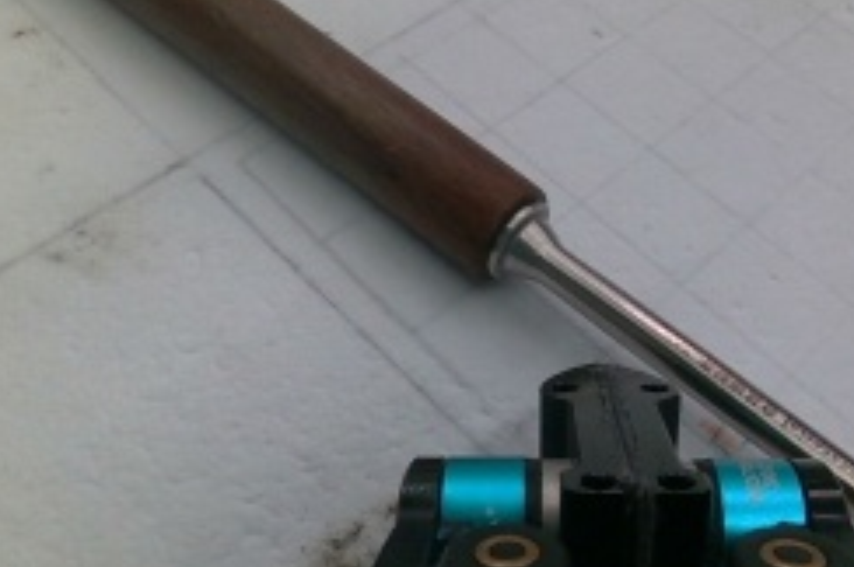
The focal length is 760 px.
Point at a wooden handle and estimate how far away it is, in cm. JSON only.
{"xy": [453, 194], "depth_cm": 11.9}
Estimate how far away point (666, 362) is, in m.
0.119
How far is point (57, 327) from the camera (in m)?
0.117
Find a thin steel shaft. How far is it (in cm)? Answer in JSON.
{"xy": [530, 257], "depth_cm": 12.1}
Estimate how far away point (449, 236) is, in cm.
12.2
